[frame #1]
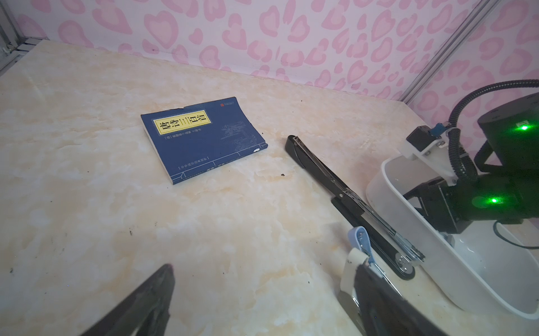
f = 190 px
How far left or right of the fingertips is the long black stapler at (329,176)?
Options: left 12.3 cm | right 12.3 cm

right 12.3 cm

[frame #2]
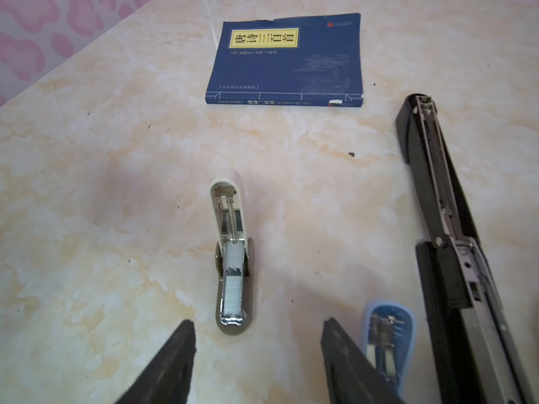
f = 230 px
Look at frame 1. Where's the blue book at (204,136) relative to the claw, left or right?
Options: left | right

left

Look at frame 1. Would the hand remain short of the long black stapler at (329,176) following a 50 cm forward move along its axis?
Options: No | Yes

No

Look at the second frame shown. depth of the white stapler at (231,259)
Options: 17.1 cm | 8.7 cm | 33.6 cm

17.1 cm

